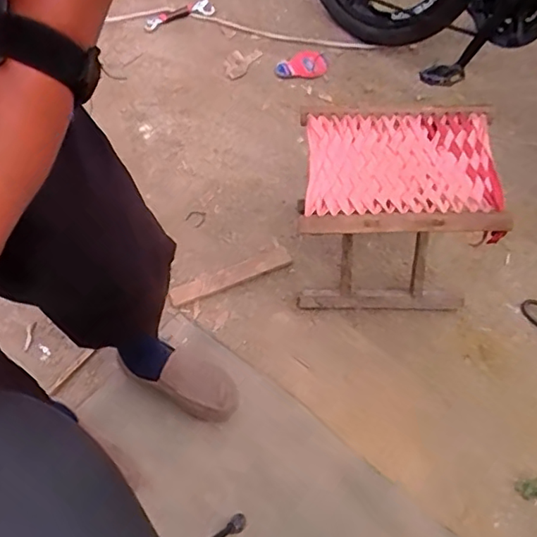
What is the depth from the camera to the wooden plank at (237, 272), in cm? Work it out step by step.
Edge pixels: (169, 302), (288, 252)
Real span across the line of sight ~ 26.3 cm
Span in the image = sqrt((288 - 169)**2 + (302 - 252)**2) = 129 px
Focal length ~ 560 px
Distance = focal length * real span / span in the image = 560 * 26.3 / 129 = 114.2 cm
